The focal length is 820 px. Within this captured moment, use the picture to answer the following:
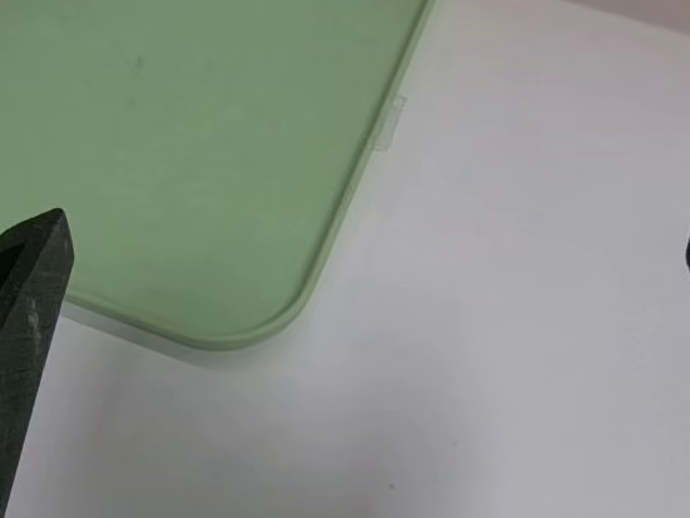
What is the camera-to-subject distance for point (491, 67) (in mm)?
355

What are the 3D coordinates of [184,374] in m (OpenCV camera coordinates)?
(-0.055, 0.040, 0.277)

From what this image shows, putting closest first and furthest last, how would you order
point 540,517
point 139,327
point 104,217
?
point 540,517 < point 139,327 < point 104,217

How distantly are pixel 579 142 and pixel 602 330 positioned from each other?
0.279ft

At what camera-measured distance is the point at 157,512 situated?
0.832ft

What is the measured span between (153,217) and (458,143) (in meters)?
0.126

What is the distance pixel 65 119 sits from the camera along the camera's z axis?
0.324 metres

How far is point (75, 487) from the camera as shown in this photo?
256 mm

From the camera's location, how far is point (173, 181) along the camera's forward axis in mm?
314

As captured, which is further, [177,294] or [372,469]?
[177,294]

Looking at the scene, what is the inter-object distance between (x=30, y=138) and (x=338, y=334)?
0.483ft

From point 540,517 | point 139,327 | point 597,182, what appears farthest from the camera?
point 597,182

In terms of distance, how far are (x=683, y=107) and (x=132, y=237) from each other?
0.772 ft

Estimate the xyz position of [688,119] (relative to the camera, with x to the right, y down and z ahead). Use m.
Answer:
(0.144, -0.058, 0.348)

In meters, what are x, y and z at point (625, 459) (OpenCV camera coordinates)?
(0.093, 0.067, 0.273)

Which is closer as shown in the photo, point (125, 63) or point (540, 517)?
point (540, 517)

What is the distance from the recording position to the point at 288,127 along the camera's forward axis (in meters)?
0.330

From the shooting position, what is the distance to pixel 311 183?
0.317 meters

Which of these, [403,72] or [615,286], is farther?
[403,72]

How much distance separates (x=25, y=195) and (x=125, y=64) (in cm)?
7.3

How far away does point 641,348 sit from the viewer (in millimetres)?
294

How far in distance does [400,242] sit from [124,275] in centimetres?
10.3

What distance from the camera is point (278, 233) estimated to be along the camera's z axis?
1.001 feet
